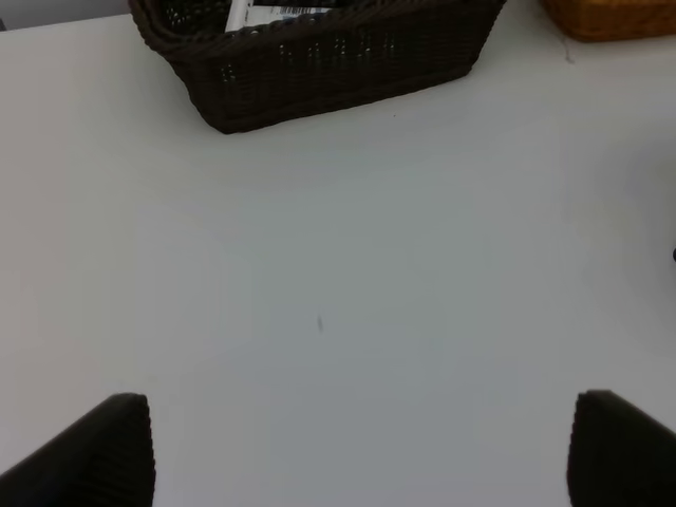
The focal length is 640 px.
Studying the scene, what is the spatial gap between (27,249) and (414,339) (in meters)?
0.267

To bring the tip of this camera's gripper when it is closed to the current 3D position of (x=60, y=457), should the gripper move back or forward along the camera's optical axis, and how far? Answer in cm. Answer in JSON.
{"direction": "back", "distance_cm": 2.9}

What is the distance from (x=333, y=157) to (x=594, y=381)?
0.240 m

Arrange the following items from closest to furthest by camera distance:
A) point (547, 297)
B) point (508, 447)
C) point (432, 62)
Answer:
point (508, 447), point (547, 297), point (432, 62)

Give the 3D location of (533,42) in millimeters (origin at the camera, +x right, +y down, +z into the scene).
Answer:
(166, -188, 565)

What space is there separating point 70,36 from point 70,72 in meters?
0.050

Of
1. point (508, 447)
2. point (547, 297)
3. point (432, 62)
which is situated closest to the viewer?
point (508, 447)

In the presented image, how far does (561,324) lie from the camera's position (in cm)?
40.4

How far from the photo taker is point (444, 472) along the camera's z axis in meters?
0.351

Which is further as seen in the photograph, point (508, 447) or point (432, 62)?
point (432, 62)

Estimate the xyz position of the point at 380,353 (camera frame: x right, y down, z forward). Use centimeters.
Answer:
(2.3, 5.9, 39.2)

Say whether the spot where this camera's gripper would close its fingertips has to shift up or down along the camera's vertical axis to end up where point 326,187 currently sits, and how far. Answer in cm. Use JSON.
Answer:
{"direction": "up", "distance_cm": 8.2}

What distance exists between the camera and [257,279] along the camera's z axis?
0.424m

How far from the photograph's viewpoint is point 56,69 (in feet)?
1.791

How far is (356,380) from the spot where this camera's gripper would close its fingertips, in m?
0.262

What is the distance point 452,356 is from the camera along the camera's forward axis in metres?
0.391

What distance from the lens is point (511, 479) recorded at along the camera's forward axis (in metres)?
0.349

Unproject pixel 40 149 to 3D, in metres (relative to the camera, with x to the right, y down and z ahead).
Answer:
(-0.231, -0.082, 0.492)

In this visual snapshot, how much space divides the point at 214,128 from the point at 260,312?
0.170 meters

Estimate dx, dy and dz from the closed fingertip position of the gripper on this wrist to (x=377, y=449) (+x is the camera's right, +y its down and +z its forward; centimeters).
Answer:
(1.5, 7.7, 23.4)

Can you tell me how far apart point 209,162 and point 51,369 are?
185 millimetres

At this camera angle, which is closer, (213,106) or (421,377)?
(421,377)

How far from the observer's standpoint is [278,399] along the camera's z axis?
14.78 inches

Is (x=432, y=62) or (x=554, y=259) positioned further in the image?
(x=432, y=62)

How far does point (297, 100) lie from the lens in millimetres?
491

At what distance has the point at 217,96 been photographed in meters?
0.460
